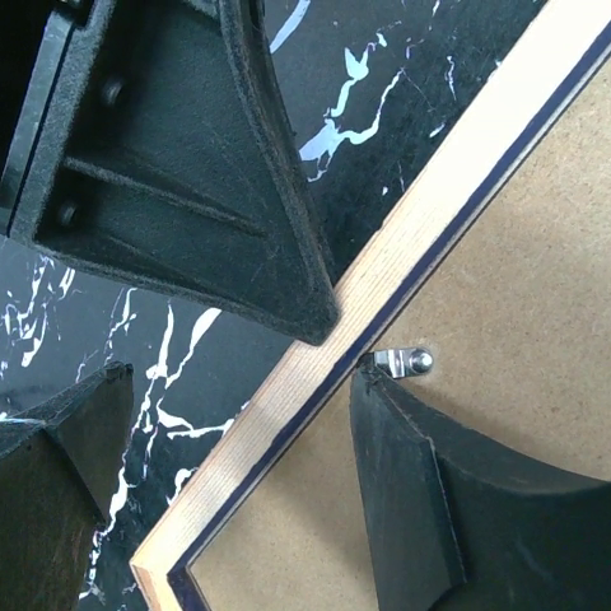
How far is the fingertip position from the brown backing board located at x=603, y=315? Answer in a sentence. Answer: Right now, the brown backing board located at x=603, y=315 is 8.8 cm from the gripper tips.
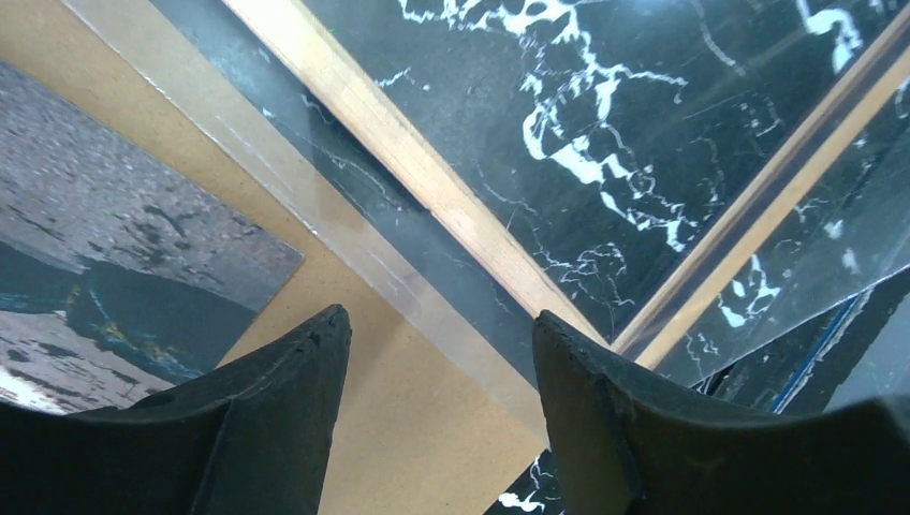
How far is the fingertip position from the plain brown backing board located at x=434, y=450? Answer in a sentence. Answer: Right now, the plain brown backing board located at x=434, y=450 is 10.1 cm from the gripper tips.
